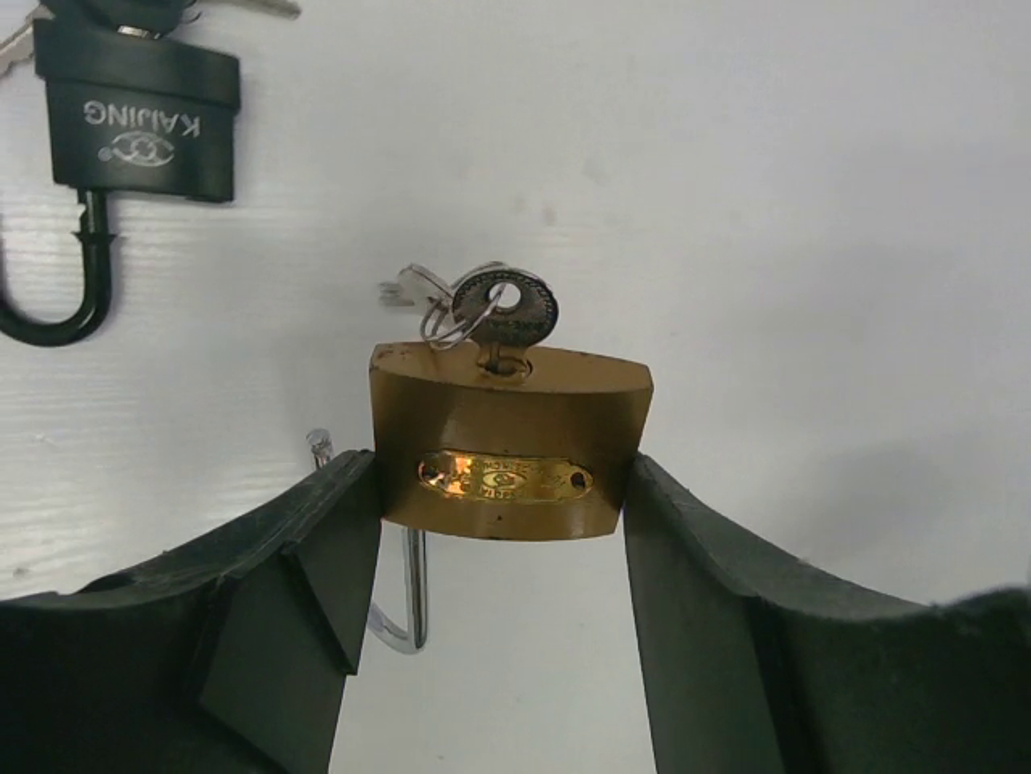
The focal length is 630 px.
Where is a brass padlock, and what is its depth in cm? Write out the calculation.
Pixel: (506, 439)
Edges: (372, 402), (650, 402)
Apparent size = 650 - 372 = 278 px
True size ≈ 5.7 cm
Depth = focal length * true size / apparent size = 630 * 5.7 / 278 = 12.9 cm
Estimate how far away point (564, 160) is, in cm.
28.8
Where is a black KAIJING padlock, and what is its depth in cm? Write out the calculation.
Pixel: (140, 108)
Edges: (126, 188), (140, 37)
Apparent size = sqrt((140 - 126)^2 + (188 - 37)^2) = 152 px
True size ≈ 4.5 cm
Depth = focal length * true size / apparent size = 630 * 4.5 / 152 = 18.7 cm
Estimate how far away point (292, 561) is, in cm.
8.9
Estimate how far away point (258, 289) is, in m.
0.243
